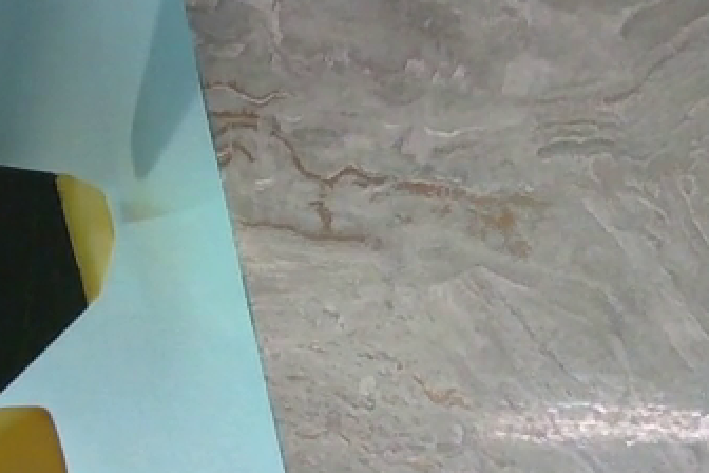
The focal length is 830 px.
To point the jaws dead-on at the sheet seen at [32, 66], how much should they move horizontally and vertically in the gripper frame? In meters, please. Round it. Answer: 0.14 left, then 0.02 down
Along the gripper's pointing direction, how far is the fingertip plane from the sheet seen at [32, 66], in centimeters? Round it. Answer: 18
